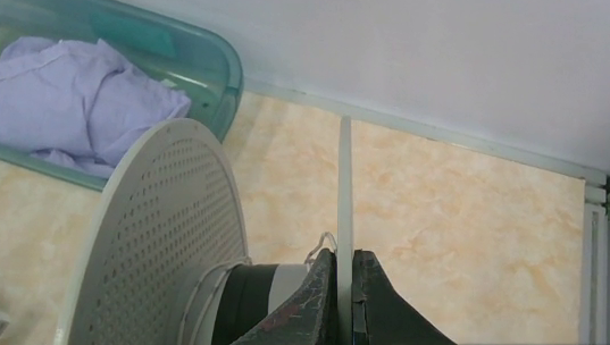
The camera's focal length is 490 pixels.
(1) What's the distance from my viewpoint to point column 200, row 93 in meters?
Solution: 0.705 m.
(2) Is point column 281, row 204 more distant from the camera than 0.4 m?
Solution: Yes.
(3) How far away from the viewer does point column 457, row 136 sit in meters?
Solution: 0.696 m.
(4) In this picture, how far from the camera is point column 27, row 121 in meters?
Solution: 0.606 m.
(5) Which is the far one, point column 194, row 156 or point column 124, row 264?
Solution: Point column 194, row 156.
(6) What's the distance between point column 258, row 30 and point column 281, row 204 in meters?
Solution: 0.232 m.
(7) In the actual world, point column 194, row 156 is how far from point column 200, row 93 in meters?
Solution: 0.532 m.
